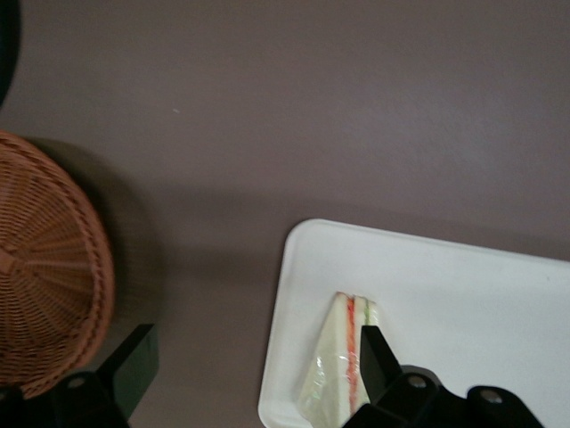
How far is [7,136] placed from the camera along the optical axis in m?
0.316

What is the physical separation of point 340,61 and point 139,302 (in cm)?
34.1

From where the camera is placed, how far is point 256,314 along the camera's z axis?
391 millimetres

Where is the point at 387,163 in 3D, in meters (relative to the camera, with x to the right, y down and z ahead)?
(0.103, -0.056, 0.353)

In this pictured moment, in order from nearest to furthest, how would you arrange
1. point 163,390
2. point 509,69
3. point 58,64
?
point 509,69
point 58,64
point 163,390

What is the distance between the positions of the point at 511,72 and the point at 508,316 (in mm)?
251

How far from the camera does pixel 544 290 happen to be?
36.4 cm

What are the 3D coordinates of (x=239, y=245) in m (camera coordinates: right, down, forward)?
(-0.053, 0.029, 0.378)

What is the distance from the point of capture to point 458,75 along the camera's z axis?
1.096ft

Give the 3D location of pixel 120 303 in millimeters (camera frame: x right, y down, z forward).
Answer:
(-194, 98, 399)

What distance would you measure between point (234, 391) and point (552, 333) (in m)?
0.362

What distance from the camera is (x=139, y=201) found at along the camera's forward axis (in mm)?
376

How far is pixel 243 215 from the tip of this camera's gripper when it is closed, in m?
0.219

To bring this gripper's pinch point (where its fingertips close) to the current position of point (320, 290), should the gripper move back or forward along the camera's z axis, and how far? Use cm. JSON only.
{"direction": "forward", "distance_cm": 21.5}

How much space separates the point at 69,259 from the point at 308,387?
0.306m

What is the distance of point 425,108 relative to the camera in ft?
1.119

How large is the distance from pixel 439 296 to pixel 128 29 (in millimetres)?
425

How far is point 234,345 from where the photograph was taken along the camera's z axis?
0.400 m

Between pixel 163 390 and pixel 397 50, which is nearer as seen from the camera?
pixel 397 50

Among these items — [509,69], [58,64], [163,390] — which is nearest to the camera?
[509,69]

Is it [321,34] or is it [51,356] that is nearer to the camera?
[321,34]

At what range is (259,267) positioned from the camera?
0.381 m

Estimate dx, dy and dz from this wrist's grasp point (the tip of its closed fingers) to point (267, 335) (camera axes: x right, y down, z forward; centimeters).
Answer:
(-1.1, 8.2, 23.2)

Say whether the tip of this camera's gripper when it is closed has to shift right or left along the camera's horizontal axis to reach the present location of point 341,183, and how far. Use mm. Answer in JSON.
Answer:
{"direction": "right", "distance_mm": 68}

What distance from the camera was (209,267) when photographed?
1.263ft

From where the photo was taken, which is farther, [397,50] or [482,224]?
[482,224]

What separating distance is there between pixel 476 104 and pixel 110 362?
36.7cm
